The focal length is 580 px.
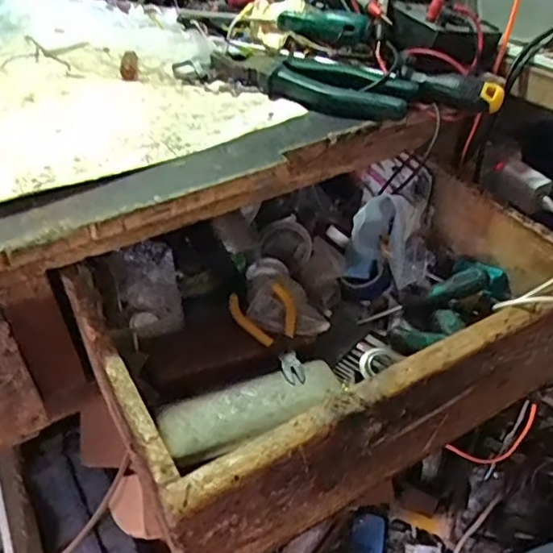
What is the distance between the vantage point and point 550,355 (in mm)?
508

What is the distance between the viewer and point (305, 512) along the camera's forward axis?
0.418 metres

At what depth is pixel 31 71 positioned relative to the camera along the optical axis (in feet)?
1.834

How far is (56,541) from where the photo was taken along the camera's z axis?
748 millimetres

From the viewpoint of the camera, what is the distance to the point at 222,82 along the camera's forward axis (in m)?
0.550

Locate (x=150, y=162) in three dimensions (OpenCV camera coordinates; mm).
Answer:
(-97, -88, 448)

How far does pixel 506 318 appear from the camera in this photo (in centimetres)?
44.0

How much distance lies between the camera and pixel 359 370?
52.7 centimetres

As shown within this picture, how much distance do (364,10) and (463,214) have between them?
218mm

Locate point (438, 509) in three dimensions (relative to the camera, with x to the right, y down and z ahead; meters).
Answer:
(0.252, 0.362, 0.905)

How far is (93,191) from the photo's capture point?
41.6 cm

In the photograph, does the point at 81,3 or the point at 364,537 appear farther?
the point at 364,537

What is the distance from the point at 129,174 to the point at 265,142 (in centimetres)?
11.1

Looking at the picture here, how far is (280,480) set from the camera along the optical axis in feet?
1.217

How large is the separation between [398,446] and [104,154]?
317 millimetres

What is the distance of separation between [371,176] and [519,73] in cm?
18.0

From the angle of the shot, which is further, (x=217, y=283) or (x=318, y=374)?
(x=217, y=283)

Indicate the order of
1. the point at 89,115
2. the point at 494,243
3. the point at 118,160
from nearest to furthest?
the point at 118,160
the point at 89,115
the point at 494,243

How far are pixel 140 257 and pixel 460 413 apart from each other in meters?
0.301

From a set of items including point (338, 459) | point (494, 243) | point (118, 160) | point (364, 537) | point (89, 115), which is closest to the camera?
point (338, 459)

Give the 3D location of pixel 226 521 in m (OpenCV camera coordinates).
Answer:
(-0.032, 0.154, 0.366)

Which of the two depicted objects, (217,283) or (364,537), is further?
(364,537)

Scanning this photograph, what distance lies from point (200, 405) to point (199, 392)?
0.036 m
